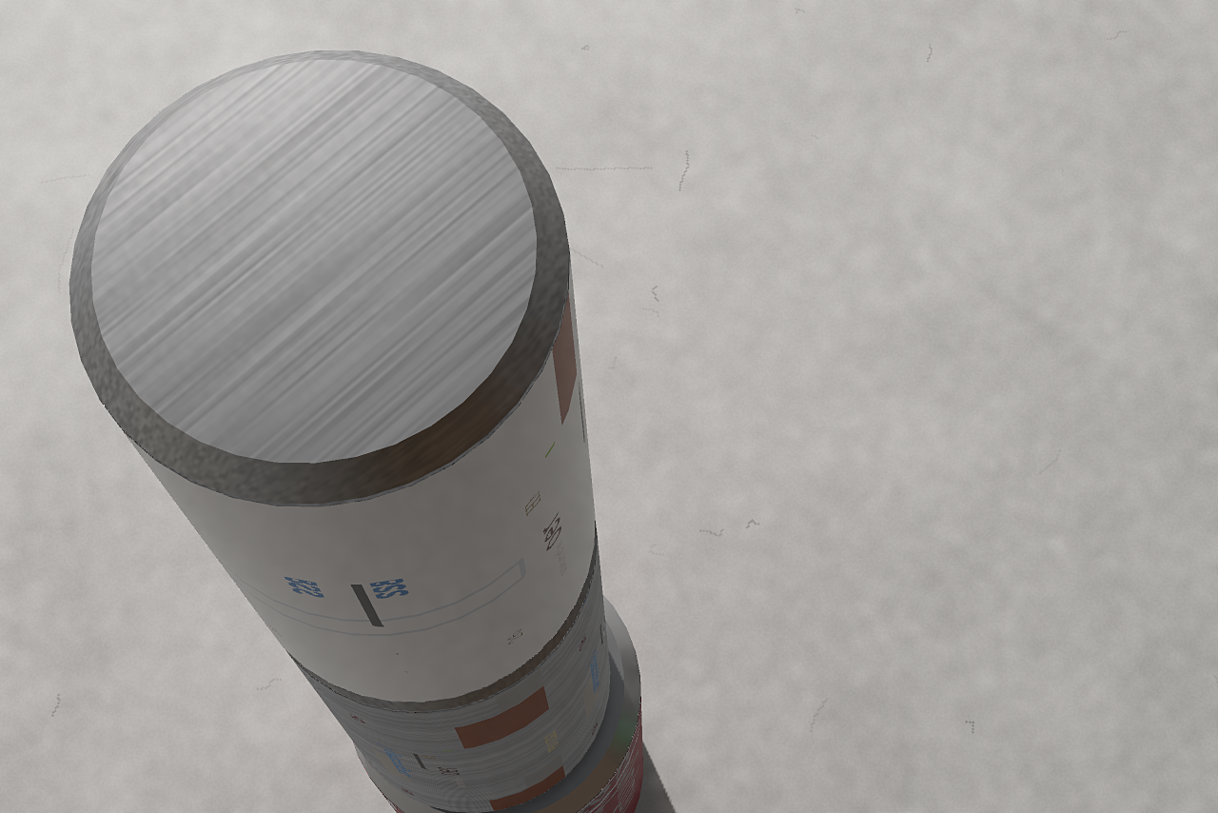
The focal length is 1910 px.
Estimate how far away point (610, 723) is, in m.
0.471
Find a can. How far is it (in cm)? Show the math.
Pixel: (351, 362)
Opposite edges: (180, 507), (565, 222)
Apparent span = √((565 - 180)² + (507 - 222)²) = 479 px
Physical span ≈ 6.5 cm
Depth = focal length · physical span / apparent span = 1910 · 6.5 / 479 = 25.9 cm
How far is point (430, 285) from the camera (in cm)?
24.6
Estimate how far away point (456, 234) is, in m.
0.249
